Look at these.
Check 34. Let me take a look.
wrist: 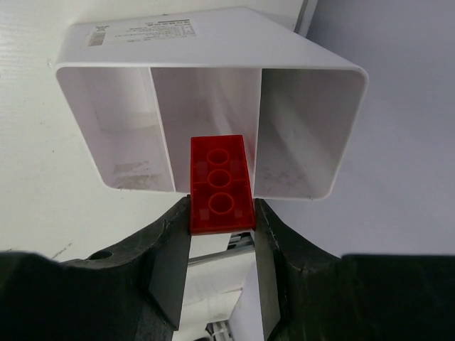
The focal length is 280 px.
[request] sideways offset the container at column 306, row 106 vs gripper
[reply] right: 5.5 centimeters
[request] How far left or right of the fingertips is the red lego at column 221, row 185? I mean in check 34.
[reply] left: 0.1 centimeters
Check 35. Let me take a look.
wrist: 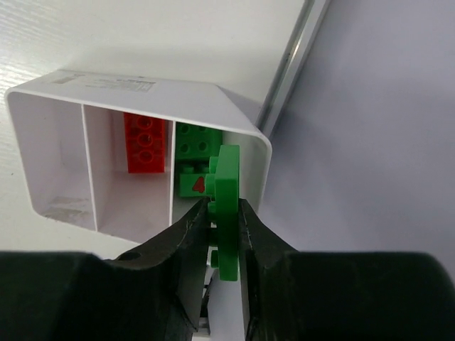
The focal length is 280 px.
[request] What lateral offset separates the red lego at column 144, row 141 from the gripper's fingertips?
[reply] left: 7.2 centimeters
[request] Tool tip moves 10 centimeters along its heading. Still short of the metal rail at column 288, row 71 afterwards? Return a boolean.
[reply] true
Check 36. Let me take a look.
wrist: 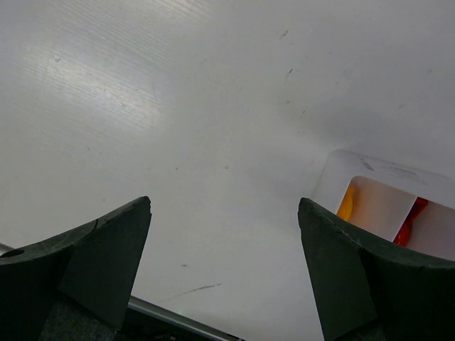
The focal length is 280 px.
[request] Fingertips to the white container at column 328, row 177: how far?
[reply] 18.0 centimeters
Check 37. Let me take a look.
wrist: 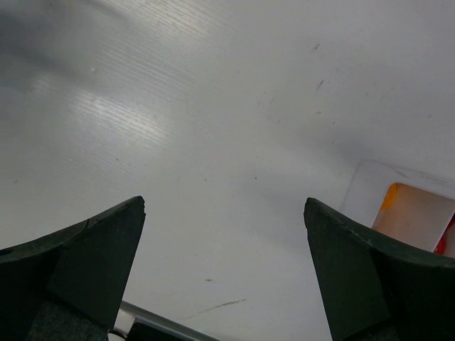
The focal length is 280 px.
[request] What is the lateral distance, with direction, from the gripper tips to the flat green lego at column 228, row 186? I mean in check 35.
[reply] right: 0.3 centimeters
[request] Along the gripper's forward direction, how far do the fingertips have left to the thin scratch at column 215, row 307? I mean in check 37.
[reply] 1.8 centimeters
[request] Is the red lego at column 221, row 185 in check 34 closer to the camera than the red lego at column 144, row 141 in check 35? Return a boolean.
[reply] true
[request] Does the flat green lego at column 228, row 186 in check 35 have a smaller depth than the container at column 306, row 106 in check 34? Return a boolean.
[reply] true
